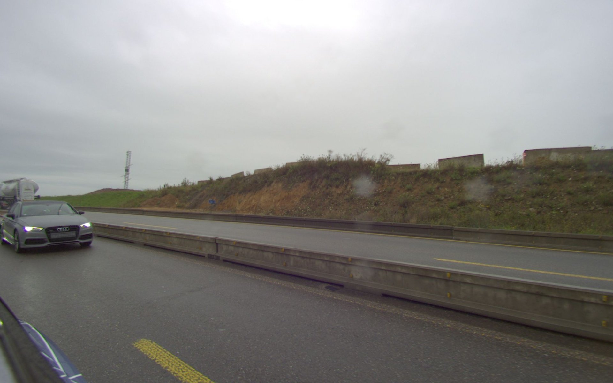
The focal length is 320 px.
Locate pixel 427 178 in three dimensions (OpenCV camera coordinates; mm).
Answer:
(7575, -688, 19282)

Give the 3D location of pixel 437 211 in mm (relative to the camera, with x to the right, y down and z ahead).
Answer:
(7159, 1062, 16776)

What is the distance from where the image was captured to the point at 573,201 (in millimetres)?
14055

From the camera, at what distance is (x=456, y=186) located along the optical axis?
17919 millimetres

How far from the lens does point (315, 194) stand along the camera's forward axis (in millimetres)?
23154

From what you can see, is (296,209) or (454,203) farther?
(296,209)

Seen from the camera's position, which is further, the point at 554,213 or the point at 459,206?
the point at 459,206

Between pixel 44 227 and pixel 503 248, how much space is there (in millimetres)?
13268

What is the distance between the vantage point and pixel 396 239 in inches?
425

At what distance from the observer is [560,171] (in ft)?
51.2

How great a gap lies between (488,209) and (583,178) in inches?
165

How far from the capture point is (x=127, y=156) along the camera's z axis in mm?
72699

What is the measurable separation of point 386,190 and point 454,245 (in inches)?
415

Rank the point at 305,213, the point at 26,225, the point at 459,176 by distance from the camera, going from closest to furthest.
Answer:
the point at 26,225 → the point at 459,176 → the point at 305,213

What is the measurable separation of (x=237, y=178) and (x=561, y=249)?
3145cm

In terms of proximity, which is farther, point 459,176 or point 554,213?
point 459,176

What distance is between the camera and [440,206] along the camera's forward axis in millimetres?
17075

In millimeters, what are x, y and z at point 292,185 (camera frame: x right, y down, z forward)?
(-762, -371, 25410)

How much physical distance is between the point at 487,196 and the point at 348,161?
987 centimetres

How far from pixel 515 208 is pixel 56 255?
1711 cm

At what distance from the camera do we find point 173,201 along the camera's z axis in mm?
39122

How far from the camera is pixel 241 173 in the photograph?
39.7 m

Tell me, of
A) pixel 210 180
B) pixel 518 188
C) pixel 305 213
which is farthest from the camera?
pixel 210 180
